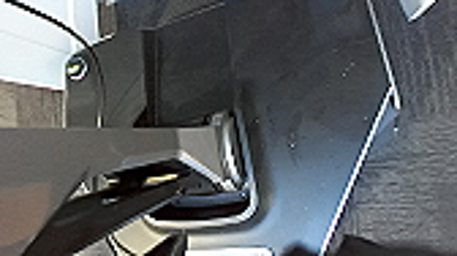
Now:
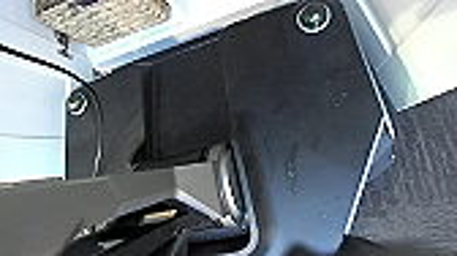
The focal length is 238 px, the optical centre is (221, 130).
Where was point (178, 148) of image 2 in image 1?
[180, 116]
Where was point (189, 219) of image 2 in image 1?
[190, 180]
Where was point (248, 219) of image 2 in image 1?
[249, 185]
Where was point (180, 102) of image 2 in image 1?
[183, 69]
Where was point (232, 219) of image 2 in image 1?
[232, 183]
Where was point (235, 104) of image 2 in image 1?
[239, 72]
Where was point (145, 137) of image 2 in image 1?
[147, 104]
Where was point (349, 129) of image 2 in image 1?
[354, 100]
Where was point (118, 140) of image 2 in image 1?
[119, 106]
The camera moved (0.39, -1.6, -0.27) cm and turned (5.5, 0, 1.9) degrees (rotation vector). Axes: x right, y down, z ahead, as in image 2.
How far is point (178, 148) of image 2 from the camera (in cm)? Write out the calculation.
Match in image 1: (180, 116)
Lens distortion: small
Corrected for the turn = (180, 116) rotated by (-5.5, 0, -1.9) degrees = (180, 140)
Shift in y = 140 − 148 = -8 px, too small to triangulate
Depth by eye ≈ 48.4 cm
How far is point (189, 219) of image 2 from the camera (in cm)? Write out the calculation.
Match in image 1: (190, 180)
Lens distortion: small
Corrected for the turn = (190, 180) rotated by (-5.5, 0, -1.9) degrees = (191, 205)
Shift in y = 205 − 219 = -14 px
Pixels from centre = 205 − 130 = 75 px
Depth = (focal length × move down − pixels from centre × move ahead) ÷ shift = (238 × (-1.6) − 75 × (-0.27)) ÷ (-14) = (-380.8 − (-20.25)) ÷ (-14) = -360.55 ÷ (-14) = 25.8 cm
